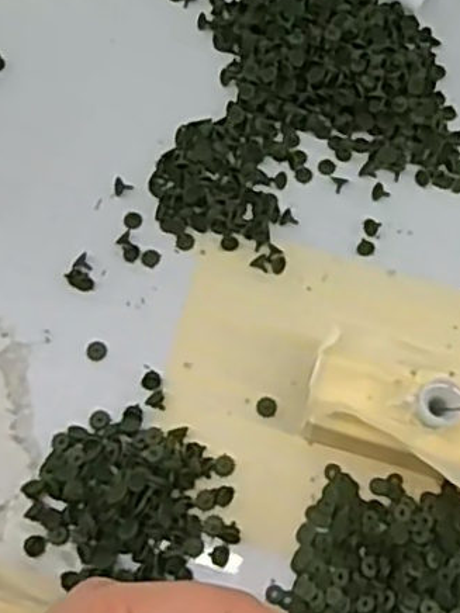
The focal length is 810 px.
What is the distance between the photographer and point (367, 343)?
0.884ft

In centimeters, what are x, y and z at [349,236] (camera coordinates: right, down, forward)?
(4.7, -2.8, 31.5)

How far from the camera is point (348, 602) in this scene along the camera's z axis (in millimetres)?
273

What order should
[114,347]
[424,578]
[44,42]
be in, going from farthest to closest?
[44,42] > [114,347] > [424,578]

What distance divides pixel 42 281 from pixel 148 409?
6.5cm

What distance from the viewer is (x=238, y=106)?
0.33 metres

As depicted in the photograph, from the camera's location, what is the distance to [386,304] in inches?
12.11

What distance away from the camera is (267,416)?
298 millimetres

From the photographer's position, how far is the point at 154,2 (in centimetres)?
35.4

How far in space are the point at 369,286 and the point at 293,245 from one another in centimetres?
3.4

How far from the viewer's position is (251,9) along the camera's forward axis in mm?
342

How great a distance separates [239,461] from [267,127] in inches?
5.29

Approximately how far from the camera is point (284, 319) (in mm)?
308

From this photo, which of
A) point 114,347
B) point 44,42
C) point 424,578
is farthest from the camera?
point 44,42

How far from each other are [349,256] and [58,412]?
0.12m

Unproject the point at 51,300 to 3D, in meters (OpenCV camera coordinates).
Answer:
(-0.067, -0.003, 0.314)

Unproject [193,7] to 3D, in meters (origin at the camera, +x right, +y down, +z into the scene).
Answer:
(-0.017, -0.134, 0.352)

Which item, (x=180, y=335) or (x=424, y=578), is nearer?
(x=424, y=578)

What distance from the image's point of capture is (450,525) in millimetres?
278

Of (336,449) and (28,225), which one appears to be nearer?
(336,449)

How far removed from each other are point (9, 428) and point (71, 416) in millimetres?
22

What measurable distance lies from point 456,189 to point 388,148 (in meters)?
0.03

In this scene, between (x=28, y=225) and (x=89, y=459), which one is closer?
(x=89, y=459)
